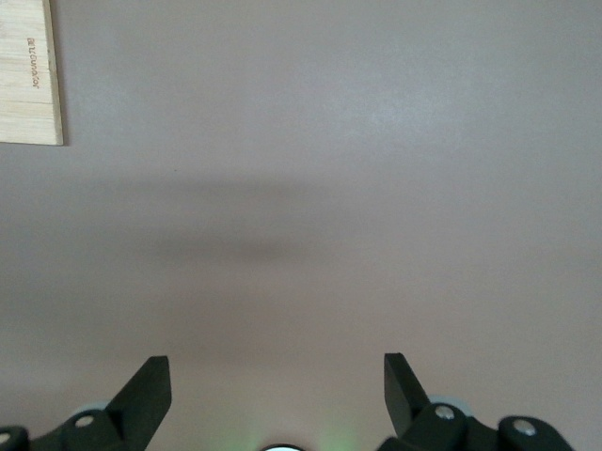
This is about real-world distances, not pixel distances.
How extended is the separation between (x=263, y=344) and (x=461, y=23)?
595mm

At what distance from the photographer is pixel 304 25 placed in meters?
0.527

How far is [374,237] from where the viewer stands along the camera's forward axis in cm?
59.1

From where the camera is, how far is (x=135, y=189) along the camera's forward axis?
1.964 ft

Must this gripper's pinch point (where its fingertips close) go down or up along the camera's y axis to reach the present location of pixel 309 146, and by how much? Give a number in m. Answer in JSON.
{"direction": "up", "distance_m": 0.185}

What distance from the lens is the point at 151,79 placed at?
0.558m

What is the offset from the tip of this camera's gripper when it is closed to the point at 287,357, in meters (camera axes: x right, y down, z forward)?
(-0.018, 0.174, 0.485)

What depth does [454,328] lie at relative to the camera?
2.025 feet

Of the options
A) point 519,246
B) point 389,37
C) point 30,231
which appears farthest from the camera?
point 30,231

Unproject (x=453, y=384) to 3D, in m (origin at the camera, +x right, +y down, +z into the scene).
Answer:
(0.267, 0.280, 0.641)

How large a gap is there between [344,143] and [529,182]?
11.44 inches

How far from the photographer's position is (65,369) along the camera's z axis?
2.251ft

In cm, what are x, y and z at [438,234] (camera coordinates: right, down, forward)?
(21.7, 1.2, 58.3)

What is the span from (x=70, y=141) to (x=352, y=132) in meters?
0.456

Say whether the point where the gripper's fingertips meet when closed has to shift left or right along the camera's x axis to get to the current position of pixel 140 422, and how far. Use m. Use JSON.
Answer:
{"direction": "left", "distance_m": 0.045}

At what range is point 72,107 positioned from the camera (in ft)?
1.886

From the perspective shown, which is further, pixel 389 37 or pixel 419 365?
pixel 419 365

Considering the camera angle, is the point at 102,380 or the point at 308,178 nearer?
the point at 308,178

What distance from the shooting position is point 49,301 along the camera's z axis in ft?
2.150

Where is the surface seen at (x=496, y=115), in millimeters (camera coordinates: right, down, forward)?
(287, -167, 538)

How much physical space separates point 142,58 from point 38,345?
55.7 centimetres

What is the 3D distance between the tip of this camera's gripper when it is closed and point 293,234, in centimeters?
43.7

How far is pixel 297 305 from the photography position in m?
0.626

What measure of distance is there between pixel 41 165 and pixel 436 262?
0.673m

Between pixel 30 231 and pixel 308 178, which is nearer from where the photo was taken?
pixel 308 178

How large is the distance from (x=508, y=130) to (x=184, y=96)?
0.494 metres

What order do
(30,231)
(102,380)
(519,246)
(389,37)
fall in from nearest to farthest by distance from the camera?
(389,37) < (519,246) < (30,231) < (102,380)
